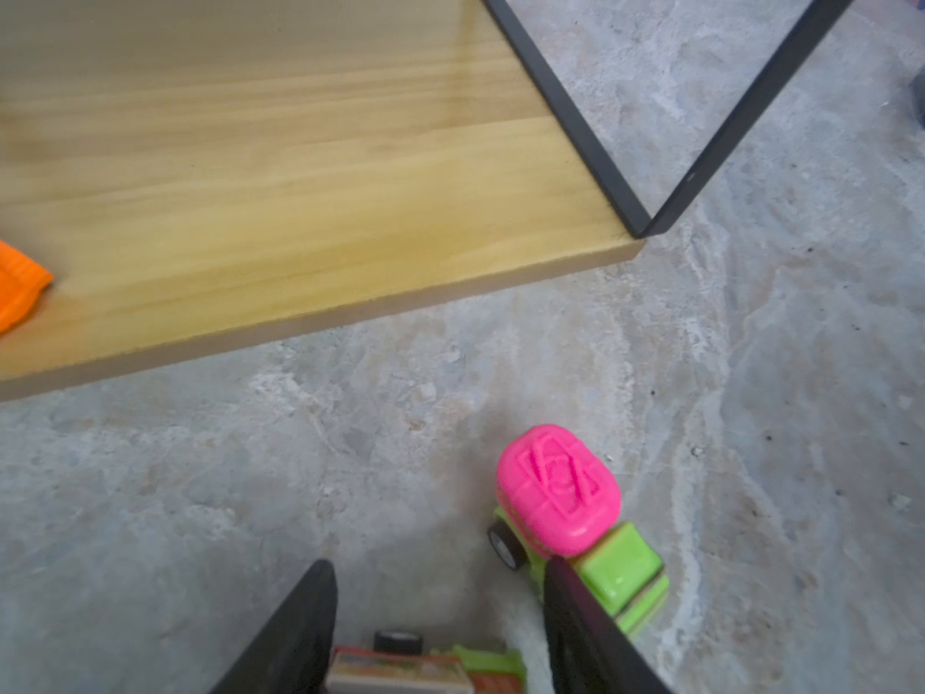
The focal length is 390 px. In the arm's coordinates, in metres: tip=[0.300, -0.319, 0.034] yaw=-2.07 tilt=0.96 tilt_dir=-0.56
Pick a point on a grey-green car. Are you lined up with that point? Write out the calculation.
Grey-green car: pixel (496, 663)
Going straight down, the gripper lands at: (431, 580)
Error right in the picture ≈ 0.016 m
Error up in the picture ≈ -0.016 m
Picture right, in the arm's axes = (cos(yaw), sin(yaw)) = (cos(-2.07), sin(-2.07)) = (-0.479, -0.878)
Picture up, in the arm's axes = (-sin(yaw), cos(yaw)) = (0.878, -0.479)
Move = error right × picture right + error up × picture up = 0.016 × (-0.479, -0.878) + (-0.016) × (0.878, -0.479) = (-0.022, -0.006) m
Goal = tip + move = (0.300, -0.319) + (-0.022, -0.006) = (0.278, -0.325) m
Length of the move = √((-0.022)² + (-0.006)²) = 0.023 m
Lined up (within 0.02 m)? 0.023 ≥ 0.02, so no
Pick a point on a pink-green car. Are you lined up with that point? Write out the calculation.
Pink-green car: pixel (561, 492)
Going straight down, the gripper lands at: (431, 580)
Error right in the picture ≈ 0.029 m
Error up in the picture ≈ 0.017 m
Picture right, in the arm's axes = (cos(yaw), sin(yaw)) = (cos(-2.07), sin(-2.07)) = (-0.479, -0.878)
Picture up, in the arm's axes = (-sin(yaw), cos(yaw)) = (0.878, -0.479)
Move = error right × picture right + error up × picture up = 0.029 × (-0.479, -0.878) + 0.017 × (0.878, -0.479) = (0.001, -0.034) m
Goal = tip + move = (0.300, -0.319) + (0.001, -0.034) = (0.301, -0.353) m
Length of the move = √(0.001² + (-0.034)²) = 0.034 m
Lined up (within 0.02 m)? 0.034 ≥ 0.02, so no
